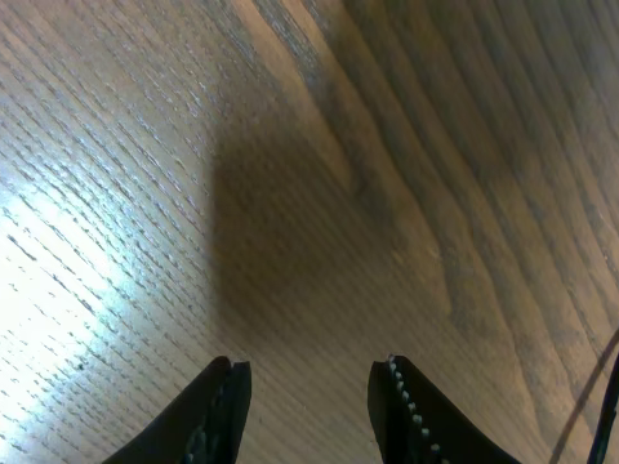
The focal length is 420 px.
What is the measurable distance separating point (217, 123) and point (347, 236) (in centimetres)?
5.2

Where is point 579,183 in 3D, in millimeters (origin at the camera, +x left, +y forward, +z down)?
(-97, 149, -17)

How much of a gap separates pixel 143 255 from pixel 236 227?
2.8 cm

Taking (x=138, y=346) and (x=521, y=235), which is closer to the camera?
(x=138, y=346)

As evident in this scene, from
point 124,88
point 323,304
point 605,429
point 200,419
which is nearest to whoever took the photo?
point 200,419

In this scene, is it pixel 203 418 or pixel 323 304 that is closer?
pixel 203 418

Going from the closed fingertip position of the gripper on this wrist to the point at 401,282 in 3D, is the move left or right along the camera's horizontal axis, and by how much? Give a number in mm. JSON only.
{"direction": "right", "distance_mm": 32}

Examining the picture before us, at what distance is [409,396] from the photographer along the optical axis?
0.07m

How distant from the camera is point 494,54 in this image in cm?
13.0

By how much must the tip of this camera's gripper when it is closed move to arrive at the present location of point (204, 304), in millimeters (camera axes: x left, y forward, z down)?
(32, 34, -11)

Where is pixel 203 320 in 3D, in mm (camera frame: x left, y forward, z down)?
(33, 130, 28)

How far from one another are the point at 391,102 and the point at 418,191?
3.0 cm

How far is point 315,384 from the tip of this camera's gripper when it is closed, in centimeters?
5.4

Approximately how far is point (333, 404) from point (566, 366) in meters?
0.10

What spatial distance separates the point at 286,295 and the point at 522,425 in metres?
0.12

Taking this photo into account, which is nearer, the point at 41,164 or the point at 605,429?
the point at 41,164

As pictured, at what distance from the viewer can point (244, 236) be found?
4.99 inches

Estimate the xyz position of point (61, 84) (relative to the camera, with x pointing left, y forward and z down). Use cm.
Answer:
(6.3, 10.6, -3.8)

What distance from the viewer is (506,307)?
15.6 centimetres

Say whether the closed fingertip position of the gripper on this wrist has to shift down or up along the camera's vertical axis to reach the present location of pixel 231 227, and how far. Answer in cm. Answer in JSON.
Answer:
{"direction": "up", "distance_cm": 3.5}

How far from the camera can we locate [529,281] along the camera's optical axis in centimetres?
15.5

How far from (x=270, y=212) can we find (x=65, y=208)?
0.06 meters

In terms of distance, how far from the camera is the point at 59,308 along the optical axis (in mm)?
120

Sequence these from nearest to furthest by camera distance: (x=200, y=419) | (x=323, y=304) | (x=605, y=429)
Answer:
(x=200, y=419) → (x=323, y=304) → (x=605, y=429)

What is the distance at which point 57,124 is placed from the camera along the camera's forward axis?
0.11m

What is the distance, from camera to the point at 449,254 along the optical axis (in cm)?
14.4

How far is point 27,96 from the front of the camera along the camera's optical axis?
105 millimetres
